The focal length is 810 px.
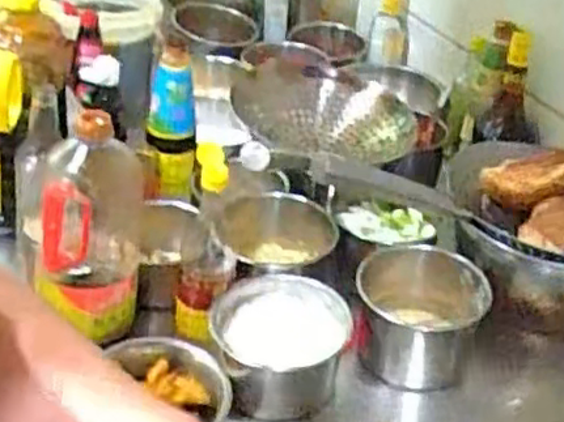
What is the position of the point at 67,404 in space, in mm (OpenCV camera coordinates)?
(-96, 87, 390)

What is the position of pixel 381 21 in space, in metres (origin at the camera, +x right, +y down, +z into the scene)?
(0.173, -0.332, 1.385)

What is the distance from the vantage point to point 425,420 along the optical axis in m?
0.926

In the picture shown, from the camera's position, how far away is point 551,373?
95.5 cm

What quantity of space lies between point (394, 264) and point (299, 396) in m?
0.220

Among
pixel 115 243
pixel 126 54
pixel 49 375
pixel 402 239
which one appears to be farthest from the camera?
pixel 126 54

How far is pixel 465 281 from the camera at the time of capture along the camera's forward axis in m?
0.979

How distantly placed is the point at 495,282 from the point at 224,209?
1.194ft

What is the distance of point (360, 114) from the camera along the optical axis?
116.2 centimetres

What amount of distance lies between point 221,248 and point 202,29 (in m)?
0.671

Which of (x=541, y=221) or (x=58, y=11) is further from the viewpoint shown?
(x=58, y=11)

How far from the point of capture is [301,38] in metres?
1.445

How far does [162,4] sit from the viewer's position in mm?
1410

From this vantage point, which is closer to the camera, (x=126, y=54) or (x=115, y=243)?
(x=115, y=243)

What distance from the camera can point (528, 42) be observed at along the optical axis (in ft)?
3.592

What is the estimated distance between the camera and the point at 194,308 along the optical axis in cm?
95.1

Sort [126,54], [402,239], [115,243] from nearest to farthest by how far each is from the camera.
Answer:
[115,243], [402,239], [126,54]

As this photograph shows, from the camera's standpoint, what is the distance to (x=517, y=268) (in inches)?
37.62

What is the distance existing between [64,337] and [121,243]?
1.687 feet

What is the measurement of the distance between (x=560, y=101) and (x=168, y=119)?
0.565 meters

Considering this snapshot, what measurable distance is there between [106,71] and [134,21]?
0.747 feet

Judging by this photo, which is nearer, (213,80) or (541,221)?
(541,221)

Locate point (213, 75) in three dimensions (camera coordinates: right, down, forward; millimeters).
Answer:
(-114, -230, 1370)
